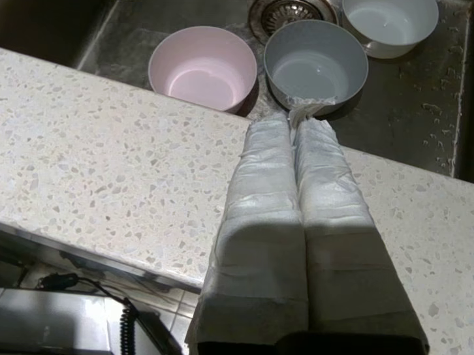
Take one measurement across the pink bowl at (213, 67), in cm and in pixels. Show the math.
True span ≈ 12.6 cm
Opposite edges: (153, 51), (255, 79)
Span in pixels = √((255 - 153)² + (79 - 51)²) = 106 px
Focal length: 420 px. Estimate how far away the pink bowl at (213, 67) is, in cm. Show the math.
Depth = focal length × true span / span in pixels = 420 × 12.6 / 106 = 49.9 cm
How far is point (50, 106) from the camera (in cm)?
25.3
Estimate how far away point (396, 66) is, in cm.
52.6
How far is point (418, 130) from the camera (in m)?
0.487
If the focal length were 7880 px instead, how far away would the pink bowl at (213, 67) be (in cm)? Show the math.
Depth = focal length × true span / span in pixels = 7880 × 12.6 / 106 = 936.7 cm
